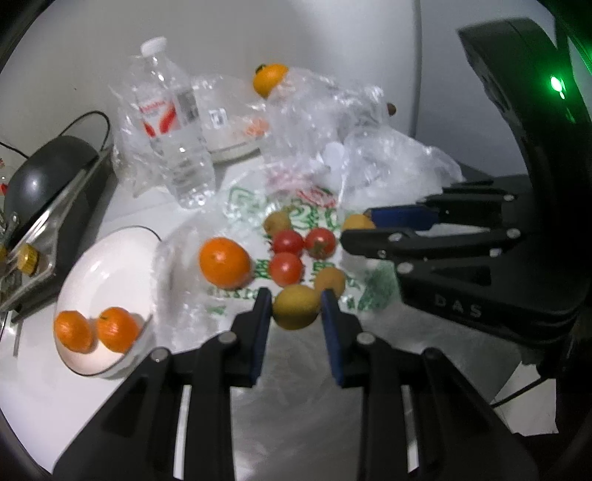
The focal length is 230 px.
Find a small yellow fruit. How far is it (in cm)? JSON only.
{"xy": [356, 221], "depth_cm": 15.5}
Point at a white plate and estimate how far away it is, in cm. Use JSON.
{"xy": [111, 274], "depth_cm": 20.3}
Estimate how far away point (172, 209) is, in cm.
28.9
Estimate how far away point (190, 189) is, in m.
0.264
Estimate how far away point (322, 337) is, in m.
0.154
